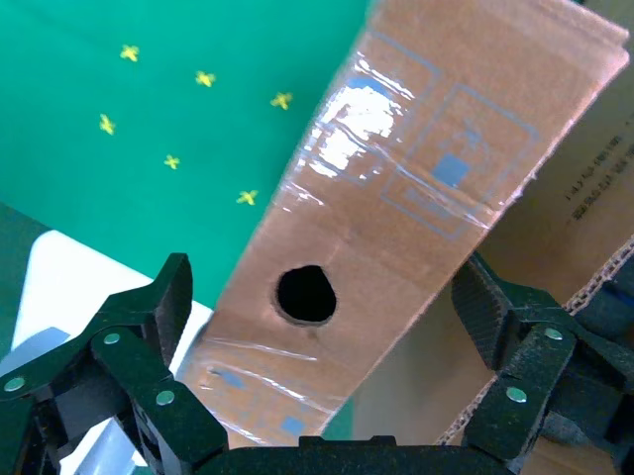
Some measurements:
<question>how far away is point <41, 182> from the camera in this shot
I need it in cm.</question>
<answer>41.2 cm.</answer>
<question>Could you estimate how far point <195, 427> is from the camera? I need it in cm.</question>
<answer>7.5 cm.</answer>
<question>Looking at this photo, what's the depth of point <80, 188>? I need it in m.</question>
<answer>0.410 m.</answer>
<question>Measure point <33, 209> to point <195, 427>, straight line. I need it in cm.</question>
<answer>44.8 cm.</answer>
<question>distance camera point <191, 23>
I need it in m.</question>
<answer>0.330 m.</answer>
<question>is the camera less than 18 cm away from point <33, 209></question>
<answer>No.</answer>
